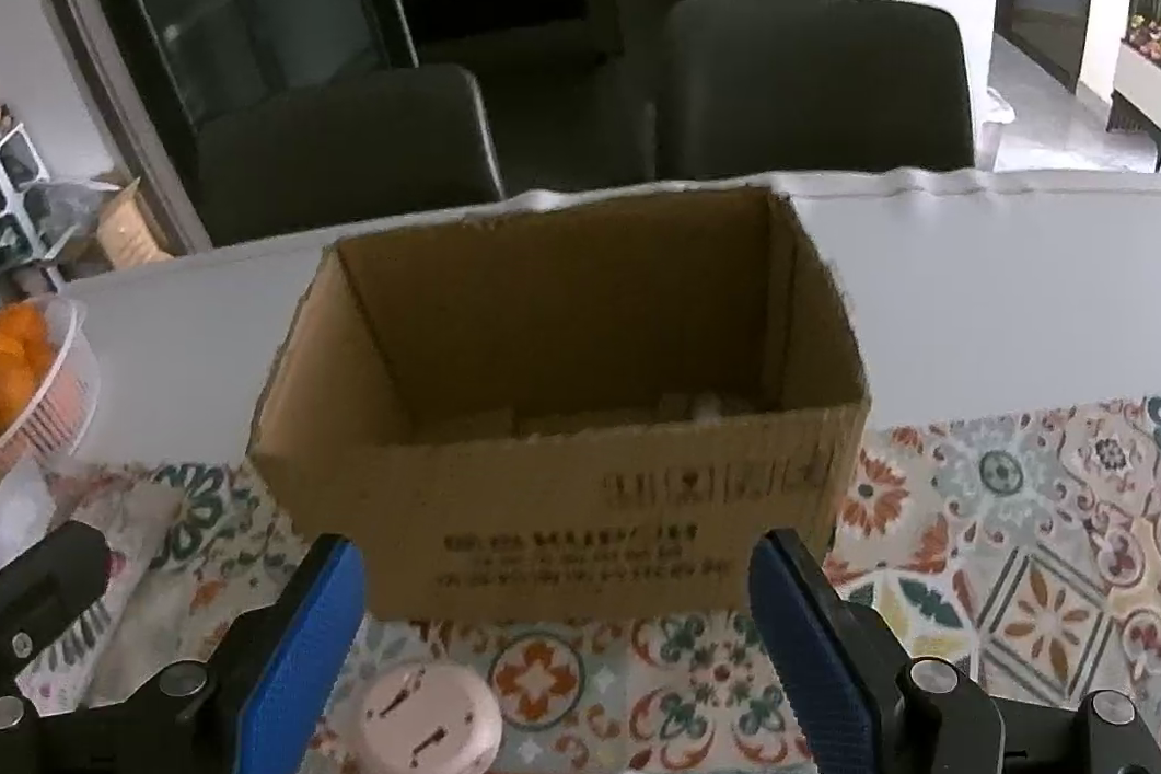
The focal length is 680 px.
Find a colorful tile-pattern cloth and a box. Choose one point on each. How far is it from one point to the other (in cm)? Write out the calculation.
Colorful tile-pattern cloth: at (1088, 549), depth: about 28.3 cm
Box: at (486, 400), depth: about 41.3 cm
Offset across the image: about 35.4 cm
Depth offset = 41.3 - 28.3 = 13.0 cm
Total distance = sqrt(offset across the image^2 + depth offset^2) = sqrt(35.4^2 + 13.0^2) = 37.7 cm
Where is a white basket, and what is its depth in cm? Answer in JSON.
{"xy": [66, 400], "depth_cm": 47.3}
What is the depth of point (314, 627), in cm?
9.2
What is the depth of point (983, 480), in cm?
33.3
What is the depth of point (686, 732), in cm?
27.7
